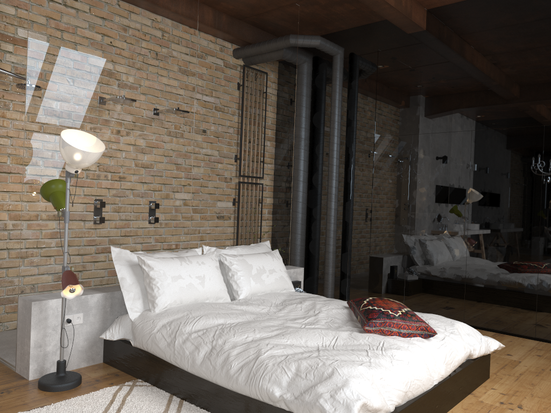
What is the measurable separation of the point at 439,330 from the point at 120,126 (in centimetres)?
272

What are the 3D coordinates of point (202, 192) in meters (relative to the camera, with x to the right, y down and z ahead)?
(-0.66, -0.13, 4.29)

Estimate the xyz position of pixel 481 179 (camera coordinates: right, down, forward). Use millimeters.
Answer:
(2083, -274, 4816)

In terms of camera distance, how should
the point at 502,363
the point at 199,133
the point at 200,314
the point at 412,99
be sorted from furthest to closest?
the point at 412,99 > the point at 199,133 > the point at 502,363 > the point at 200,314

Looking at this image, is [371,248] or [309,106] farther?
[309,106]

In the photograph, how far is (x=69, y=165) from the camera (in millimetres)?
2885

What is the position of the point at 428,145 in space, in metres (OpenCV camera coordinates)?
(1.66, -0.66, 5.19)

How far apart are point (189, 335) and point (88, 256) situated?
1.12 meters

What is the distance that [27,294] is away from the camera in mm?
3173

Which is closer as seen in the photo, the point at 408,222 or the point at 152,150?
the point at 152,150

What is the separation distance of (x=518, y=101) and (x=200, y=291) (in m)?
3.51

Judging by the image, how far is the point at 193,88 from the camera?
164 inches

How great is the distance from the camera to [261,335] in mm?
2811

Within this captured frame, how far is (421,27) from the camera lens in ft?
16.9

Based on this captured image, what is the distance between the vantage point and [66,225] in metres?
2.99

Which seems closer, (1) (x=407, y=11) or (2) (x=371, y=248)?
(1) (x=407, y=11)

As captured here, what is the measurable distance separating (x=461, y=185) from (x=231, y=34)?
109 inches

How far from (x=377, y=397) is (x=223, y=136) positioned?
289cm

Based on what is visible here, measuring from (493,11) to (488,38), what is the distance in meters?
0.27

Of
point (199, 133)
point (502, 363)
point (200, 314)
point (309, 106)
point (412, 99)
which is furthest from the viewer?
point (309, 106)

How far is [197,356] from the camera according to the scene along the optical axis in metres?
2.72

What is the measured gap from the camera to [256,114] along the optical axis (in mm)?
4796

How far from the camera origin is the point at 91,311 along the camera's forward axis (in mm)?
3301
